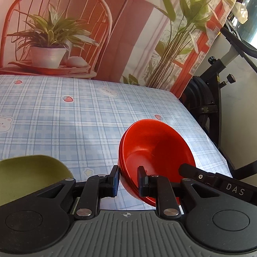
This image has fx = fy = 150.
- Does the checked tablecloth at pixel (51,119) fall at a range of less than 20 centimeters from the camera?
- No.
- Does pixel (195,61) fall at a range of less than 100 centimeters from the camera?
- Yes.
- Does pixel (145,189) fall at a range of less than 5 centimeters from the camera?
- No.
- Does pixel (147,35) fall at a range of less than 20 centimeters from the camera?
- No.
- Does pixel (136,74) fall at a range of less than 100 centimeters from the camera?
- Yes.
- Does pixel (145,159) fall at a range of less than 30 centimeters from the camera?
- Yes.
